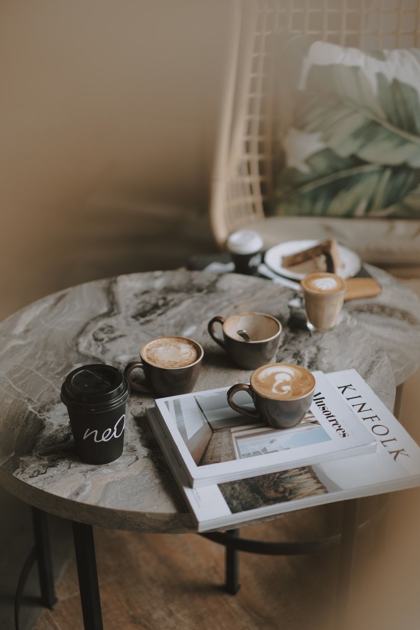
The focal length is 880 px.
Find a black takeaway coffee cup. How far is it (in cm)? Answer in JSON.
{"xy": [96, 411], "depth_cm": 108.8}
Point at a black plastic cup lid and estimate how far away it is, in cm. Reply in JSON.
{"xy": [94, 387], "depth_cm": 111.4}
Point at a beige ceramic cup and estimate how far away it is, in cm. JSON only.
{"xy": [167, 366], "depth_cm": 125.2}
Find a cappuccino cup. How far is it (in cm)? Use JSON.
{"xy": [277, 394], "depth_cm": 115.0}
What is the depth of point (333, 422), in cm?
116.6
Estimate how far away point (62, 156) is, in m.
2.443
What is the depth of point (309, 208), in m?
2.234
